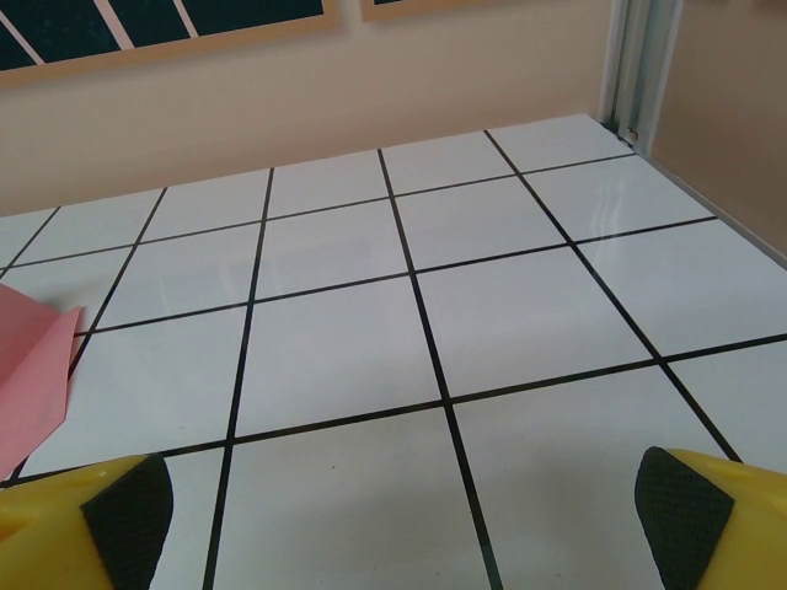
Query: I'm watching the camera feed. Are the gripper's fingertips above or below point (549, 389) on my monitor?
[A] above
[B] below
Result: B
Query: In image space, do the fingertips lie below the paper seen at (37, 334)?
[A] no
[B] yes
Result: B
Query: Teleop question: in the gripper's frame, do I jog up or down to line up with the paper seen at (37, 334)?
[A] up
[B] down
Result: B
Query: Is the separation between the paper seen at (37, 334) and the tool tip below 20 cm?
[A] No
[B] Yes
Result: A
